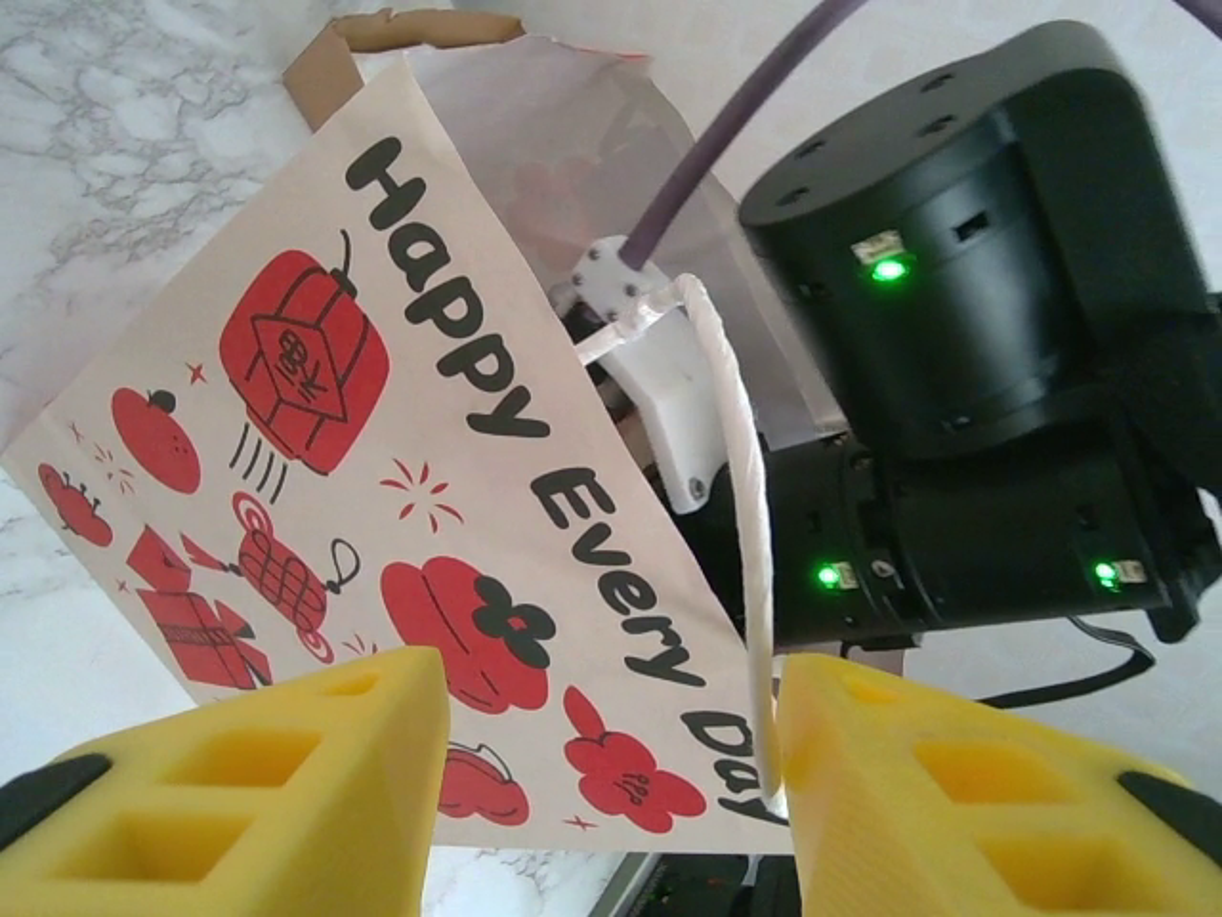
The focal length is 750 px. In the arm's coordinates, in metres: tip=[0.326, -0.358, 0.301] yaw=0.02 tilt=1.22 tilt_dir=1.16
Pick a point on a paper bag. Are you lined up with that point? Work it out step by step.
Paper bag: pixel (346, 449)
Spot straight below the gripper: (3, 790)
Gap right in the picture ~ 0.003 m
Gap up in the picture ~ 0.070 m
Picture right, in the arm's axes = (cos(yaw), sin(yaw)) = (cos(0.02), sin(0.02)) = (1.000, 0.020)
Picture up, in the arm's axes = (-sin(yaw), cos(yaw)) = (-0.020, 1.000)
Move = gap right * picture right + gap up * picture up = 0.003 * (1.000, 0.020) + 0.070 * (-0.020, 1.000) = (0.002, 0.070) m
Target = tip + move = (0.326, -0.358) + (0.002, 0.070) = (0.328, -0.288) m
Length of the move = sqrt(0.002**2 + 0.070**2) = 0.070 m
Lined up (within 0.02 m)? 0.070 >= 0.02, so no
